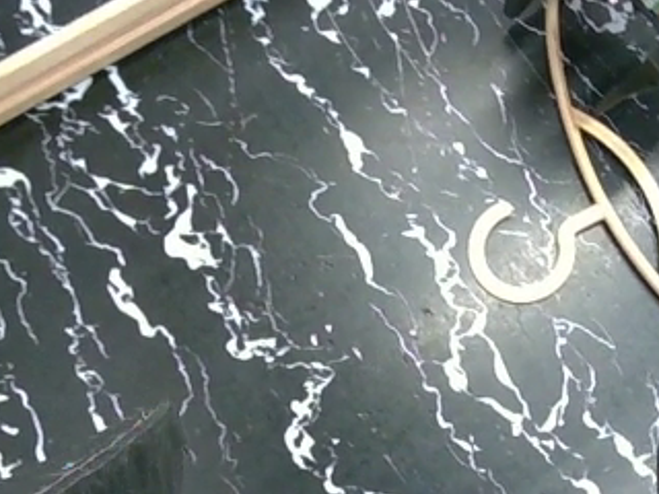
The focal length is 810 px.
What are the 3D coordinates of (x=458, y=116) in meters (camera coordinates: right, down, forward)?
(0.085, -0.085, 0.531)

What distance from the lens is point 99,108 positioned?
0.577m

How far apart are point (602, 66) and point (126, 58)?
12.57 inches

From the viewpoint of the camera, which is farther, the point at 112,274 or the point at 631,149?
the point at 112,274

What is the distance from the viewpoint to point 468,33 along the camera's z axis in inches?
21.36

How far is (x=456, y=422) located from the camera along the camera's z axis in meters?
0.486

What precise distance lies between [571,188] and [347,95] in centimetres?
15.9

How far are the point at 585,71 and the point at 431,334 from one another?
0.199 metres

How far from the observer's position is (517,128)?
52.2 centimetres

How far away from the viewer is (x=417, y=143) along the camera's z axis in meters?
0.532

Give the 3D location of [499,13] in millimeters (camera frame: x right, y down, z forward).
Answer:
(114, -154, 542)

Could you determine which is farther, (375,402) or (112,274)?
(112,274)

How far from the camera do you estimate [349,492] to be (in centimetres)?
48.8

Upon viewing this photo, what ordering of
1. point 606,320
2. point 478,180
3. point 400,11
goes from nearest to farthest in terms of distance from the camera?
1. point 606,320
2. point 478,180
3. point 400,11

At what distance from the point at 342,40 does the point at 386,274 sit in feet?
0.535

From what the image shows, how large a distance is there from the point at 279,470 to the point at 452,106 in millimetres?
258

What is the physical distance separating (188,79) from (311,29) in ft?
0.294

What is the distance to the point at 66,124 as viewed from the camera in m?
0.579

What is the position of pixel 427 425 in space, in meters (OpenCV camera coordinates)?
(0.061, 0.110, 0.489)

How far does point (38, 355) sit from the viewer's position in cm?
54.5

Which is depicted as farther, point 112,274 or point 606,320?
point 112,274

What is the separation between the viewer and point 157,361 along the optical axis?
529mm

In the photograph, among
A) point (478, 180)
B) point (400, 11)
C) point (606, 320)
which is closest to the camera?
point (606, 320)
